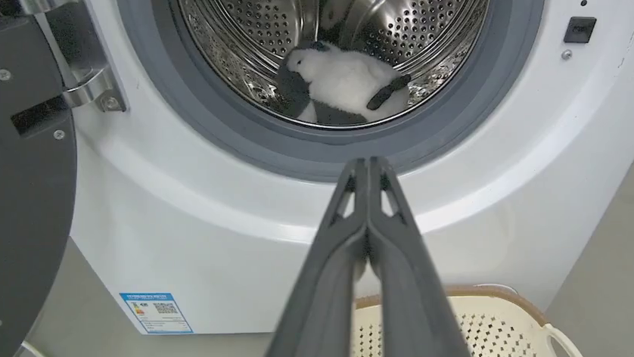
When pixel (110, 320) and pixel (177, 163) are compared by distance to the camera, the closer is pixel (177, 163).
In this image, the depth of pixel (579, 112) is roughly 12.1 inches.
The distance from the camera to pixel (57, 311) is 26.8 inches.
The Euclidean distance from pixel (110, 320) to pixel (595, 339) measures 30.6 inches.
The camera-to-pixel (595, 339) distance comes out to 21.1 inches.
